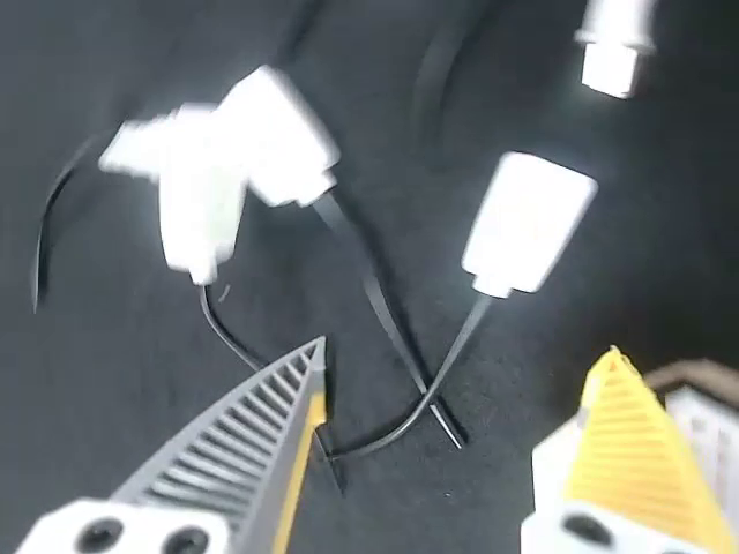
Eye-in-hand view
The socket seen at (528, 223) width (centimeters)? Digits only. 3.8
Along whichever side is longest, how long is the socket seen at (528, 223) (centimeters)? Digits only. 5.9
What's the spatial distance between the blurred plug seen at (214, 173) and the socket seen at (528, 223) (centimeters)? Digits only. 13.5
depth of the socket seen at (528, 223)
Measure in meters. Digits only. 0.216
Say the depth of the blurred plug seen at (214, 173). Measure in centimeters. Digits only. 23.0
